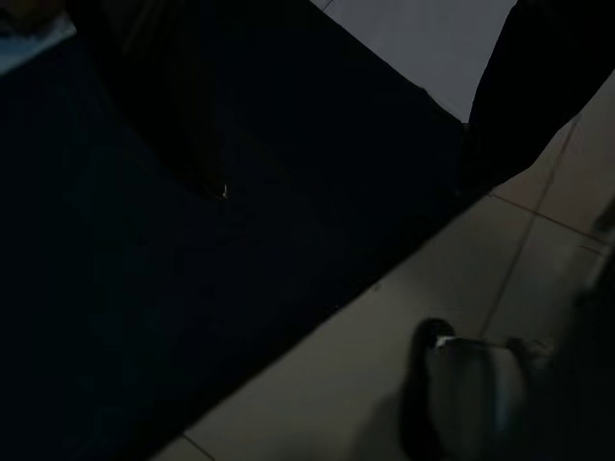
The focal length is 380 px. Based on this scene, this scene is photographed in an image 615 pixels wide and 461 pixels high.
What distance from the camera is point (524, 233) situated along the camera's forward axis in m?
0.61

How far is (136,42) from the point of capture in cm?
5.9

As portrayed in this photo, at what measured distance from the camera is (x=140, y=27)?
0.190 feet

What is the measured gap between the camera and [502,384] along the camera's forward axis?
9.23 inches

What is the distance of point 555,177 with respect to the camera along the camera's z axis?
65.0cm
